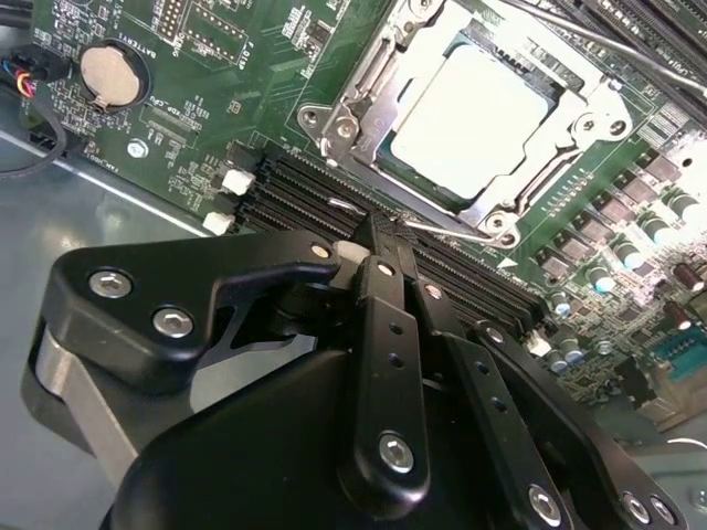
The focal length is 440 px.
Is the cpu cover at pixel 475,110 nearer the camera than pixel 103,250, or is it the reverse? pixel 103,250
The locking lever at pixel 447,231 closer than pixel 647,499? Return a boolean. false
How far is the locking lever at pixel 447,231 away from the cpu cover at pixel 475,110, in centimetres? 5.2 cm
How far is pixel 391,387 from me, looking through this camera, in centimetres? 7.5 cm
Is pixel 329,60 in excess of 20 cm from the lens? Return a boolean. false
